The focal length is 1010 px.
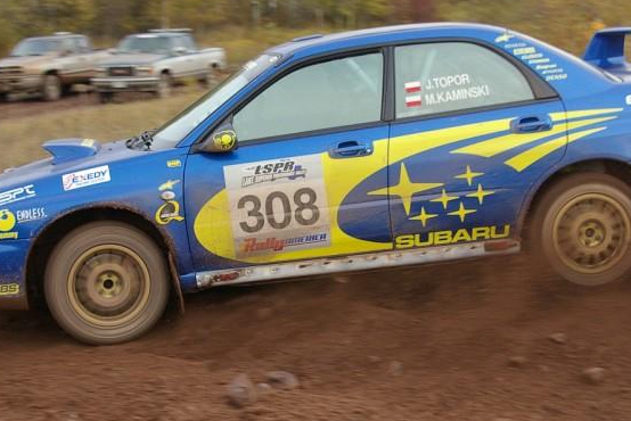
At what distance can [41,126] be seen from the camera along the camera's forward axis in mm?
14648

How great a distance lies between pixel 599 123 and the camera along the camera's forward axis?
19.7 ft

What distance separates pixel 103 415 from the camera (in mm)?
4611

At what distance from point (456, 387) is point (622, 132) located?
6.84 ft

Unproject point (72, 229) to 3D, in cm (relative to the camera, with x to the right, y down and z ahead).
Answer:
(-142, 11, 587)

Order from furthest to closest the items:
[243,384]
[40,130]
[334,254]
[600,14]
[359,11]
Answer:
1. [359,11]
2. [600,14]
3. [40,130]
4. [334,254]
5. [243,384]

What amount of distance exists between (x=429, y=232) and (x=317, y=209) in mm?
684

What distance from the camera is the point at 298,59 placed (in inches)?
237

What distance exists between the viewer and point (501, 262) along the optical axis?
6.33 meters

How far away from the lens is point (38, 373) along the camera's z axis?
5273mm

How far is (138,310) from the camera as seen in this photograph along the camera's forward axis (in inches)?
232

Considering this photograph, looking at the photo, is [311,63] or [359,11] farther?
[359,11]

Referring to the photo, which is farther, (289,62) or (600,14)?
(600,14)

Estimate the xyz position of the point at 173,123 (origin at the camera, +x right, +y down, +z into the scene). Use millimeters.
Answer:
(-901, -554, 6399)

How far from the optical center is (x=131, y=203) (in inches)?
226

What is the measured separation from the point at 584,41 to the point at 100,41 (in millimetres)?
23999

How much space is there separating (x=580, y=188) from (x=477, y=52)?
1015 millimetres

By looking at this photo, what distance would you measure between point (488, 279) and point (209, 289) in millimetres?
1793

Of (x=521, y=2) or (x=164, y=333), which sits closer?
(x=164, y=333)

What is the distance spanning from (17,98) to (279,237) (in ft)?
67.4

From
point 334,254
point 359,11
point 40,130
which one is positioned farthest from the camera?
point 359,11

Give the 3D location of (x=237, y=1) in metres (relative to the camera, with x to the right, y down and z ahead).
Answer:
(-3.55, -9.50, 45.81)

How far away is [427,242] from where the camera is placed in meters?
5.94
